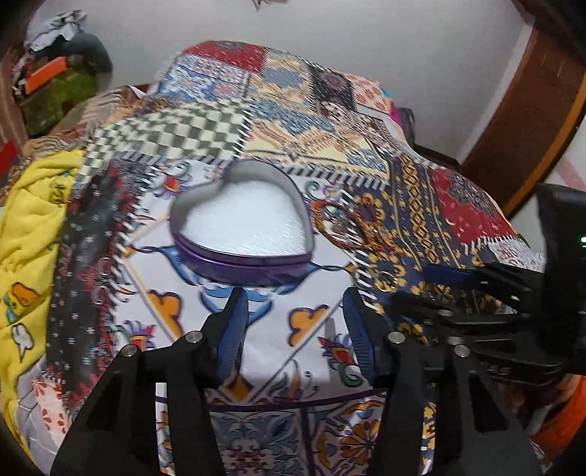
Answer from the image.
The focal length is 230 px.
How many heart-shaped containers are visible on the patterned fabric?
One container
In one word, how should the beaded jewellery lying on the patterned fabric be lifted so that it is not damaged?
Gently
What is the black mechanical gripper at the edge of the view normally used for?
It is normally used for grasping and moving objects.
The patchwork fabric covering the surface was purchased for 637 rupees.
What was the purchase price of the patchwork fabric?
The patchwork fabric was purchased for 637 rupees.
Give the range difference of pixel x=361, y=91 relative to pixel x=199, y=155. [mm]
399mm
